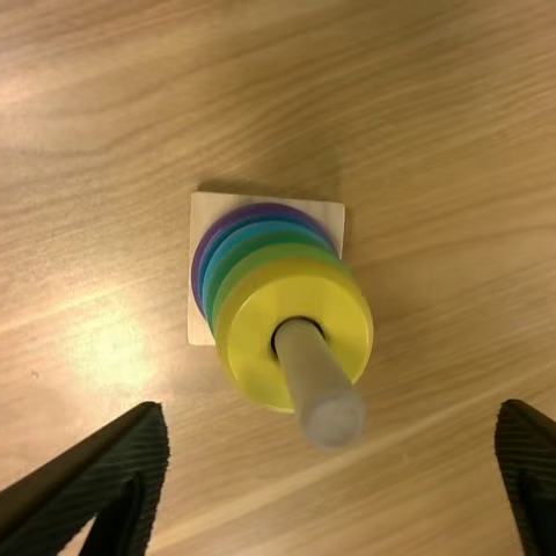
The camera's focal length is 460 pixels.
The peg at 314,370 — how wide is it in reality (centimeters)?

1.4 cm

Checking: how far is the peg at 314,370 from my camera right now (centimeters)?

11.0 cm

